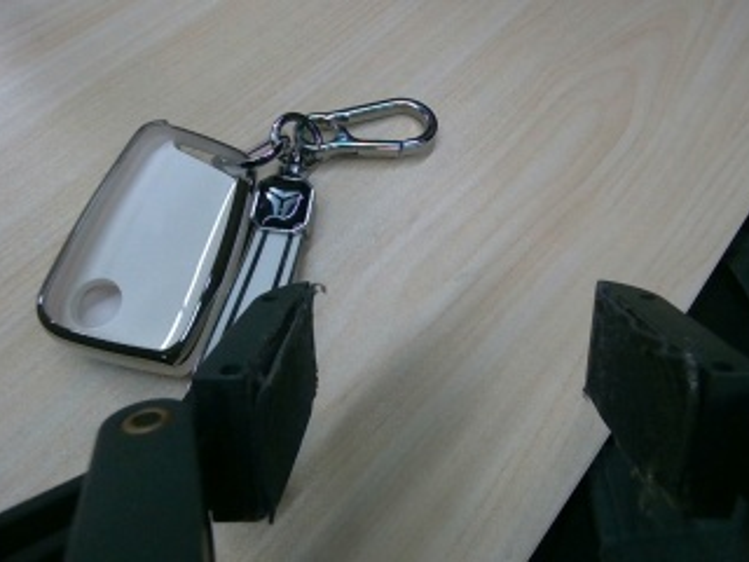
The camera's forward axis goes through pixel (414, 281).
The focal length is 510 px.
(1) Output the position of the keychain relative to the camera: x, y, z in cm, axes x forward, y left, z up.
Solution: (13.2, 6.0, 1.1)
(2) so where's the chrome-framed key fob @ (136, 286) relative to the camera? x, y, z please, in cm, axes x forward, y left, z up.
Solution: (12.6, 6.9, -0.1)
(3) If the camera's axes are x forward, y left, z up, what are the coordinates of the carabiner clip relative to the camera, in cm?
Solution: (15.7, 2.2, 4.2)
